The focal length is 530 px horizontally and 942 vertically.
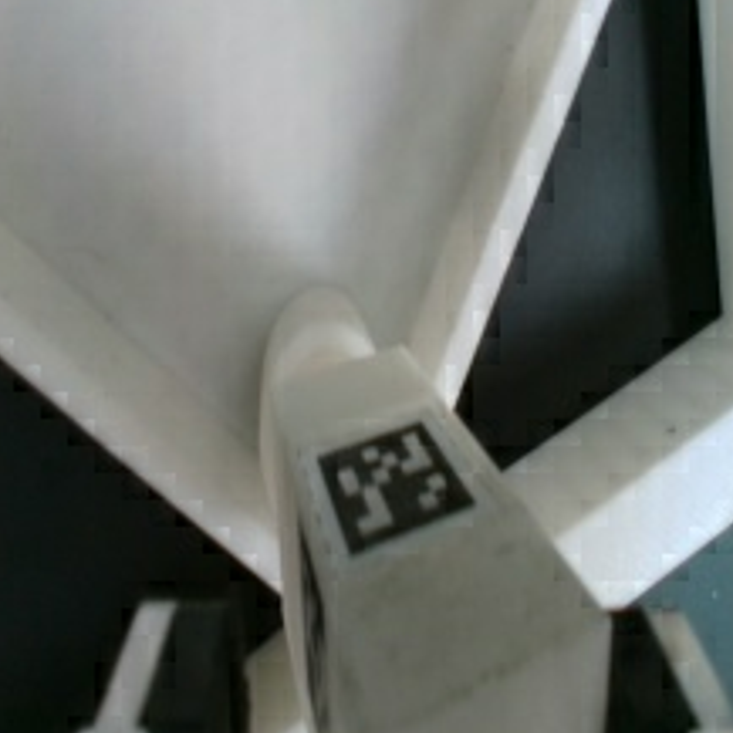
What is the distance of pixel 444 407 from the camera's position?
98mm

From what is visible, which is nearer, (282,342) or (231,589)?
(282,342)

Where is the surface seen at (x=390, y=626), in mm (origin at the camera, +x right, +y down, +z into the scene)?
(3, 18, 65)

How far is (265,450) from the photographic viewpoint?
0.441 feet

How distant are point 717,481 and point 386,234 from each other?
0.103m

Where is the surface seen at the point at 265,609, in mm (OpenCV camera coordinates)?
(-31, 42, 165)

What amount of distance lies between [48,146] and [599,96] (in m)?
0.151

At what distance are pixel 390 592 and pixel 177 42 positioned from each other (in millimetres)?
103

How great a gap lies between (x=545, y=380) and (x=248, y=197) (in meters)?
0.097

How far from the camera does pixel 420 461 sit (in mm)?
87

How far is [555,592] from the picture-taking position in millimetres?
66

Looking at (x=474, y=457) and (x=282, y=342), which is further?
(x=282, y=342)

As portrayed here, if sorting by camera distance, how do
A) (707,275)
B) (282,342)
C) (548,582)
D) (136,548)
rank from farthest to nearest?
(707,275)
(136,548)
(282,342)
(548,582)

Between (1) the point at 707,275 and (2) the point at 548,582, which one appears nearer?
(2) the point at 548,582

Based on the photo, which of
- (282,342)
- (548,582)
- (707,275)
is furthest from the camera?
(707,275)

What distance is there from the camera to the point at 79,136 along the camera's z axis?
0.132 metres

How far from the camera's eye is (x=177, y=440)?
126 mm

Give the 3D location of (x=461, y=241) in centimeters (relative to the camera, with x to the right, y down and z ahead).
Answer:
(2.7, -2.0, 15.4)

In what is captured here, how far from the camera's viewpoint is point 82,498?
0.149 m

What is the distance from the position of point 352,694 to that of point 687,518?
132mm

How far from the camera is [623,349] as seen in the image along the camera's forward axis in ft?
0.571

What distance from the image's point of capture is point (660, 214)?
16.9 centimetres

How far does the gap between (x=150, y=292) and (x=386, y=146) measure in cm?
6.7
